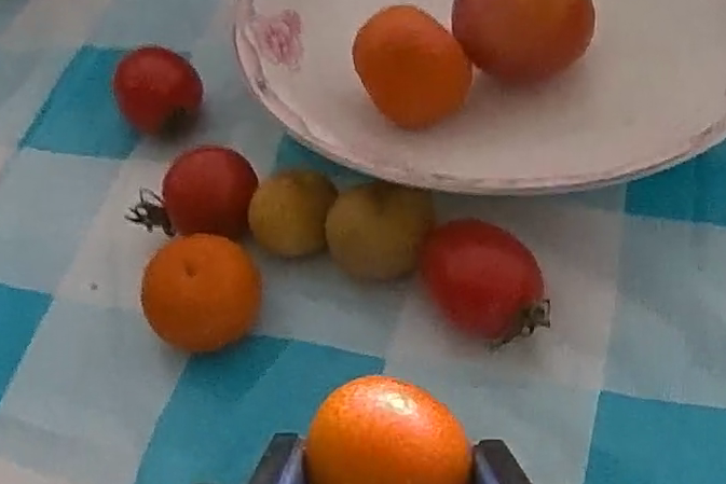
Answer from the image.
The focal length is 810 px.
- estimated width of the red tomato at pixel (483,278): 2.8 cm
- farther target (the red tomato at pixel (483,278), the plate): the plate
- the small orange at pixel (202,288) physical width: 3.3 cm
